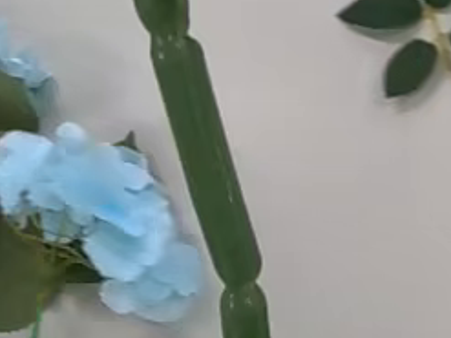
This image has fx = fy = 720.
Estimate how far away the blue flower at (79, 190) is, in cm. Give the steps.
Real size: about 15.6 cm
Edge pixels: (14, 132), (195, 294)
Apparent size = sqrt((195 - 14)^2 + (294 - 132)^2) = 243 px
Depth = focal length * real size / apparent size = 720 * 15.6 / 243 = 46.2 cm
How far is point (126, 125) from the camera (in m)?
0.540
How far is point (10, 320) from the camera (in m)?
0.506
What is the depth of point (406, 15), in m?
0.471
